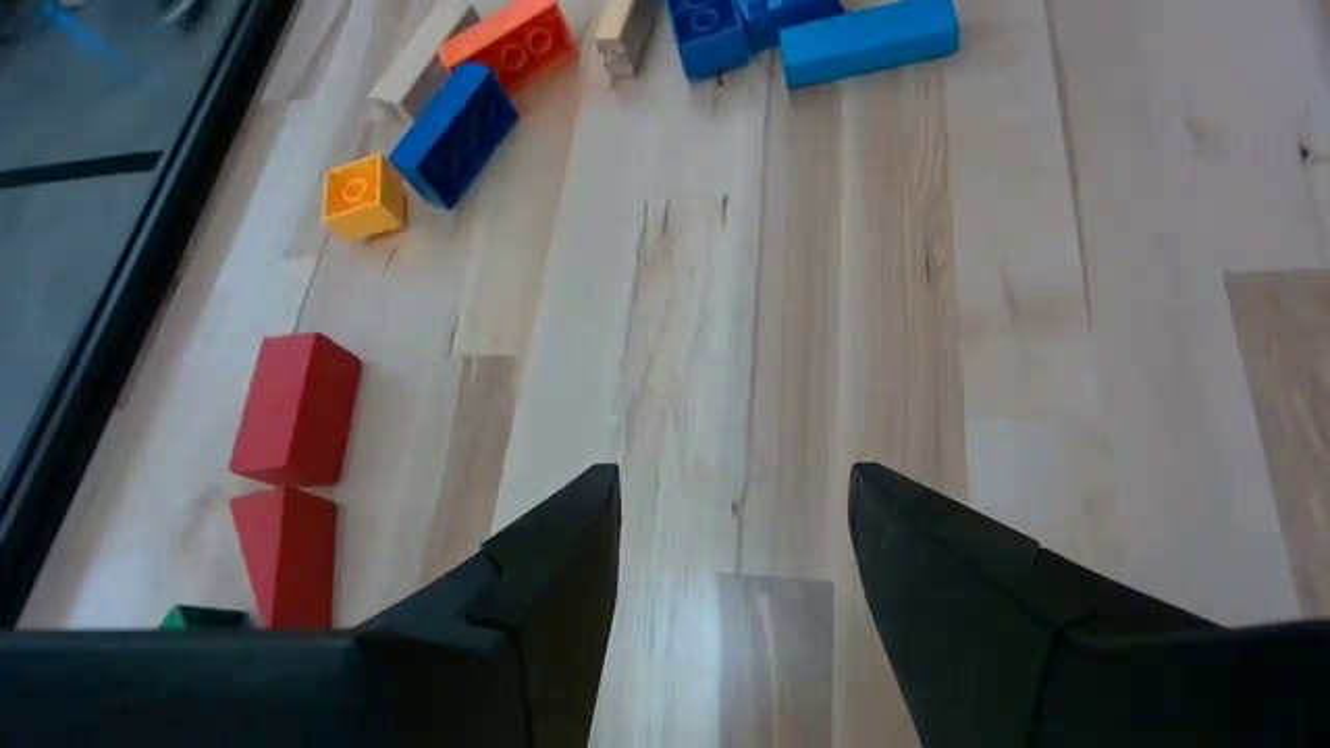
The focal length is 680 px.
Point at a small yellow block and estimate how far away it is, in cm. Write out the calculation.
Location: (362, 185)
Edge pixels: (322, 212), (401, 186)
Size in pixels = sqrt((401 - 322)**2 + (212 - 186)**2) = 83 px
Physical size ~ 4.0 cm
Depth = focal length * physical size / size in pixels = 680 * 4.0 / 83 = 32.8 cm
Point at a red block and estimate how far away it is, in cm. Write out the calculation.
Location: (294, 435)
Edge pixels: (283, 483), (311, 334)
Size in pixels = sqrt((311 - 283)**2 + (483 - 334)**2) = 152 px
Physical size ~ 6.3 cm
Depth = focal length * physical size / size in pixels = 680 * 6.3 / 152 = 28.2 cm
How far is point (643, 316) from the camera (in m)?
0.29
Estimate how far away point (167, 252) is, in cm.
37.0
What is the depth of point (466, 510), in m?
0.27
